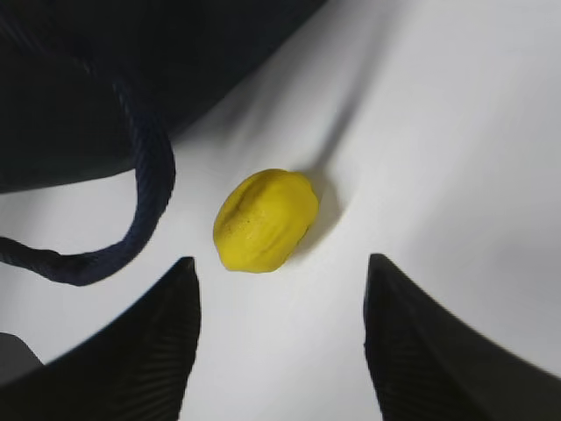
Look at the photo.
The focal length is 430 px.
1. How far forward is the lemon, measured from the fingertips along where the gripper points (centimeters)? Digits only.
9.8
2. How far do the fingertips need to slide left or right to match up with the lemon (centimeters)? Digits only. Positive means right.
-0.7
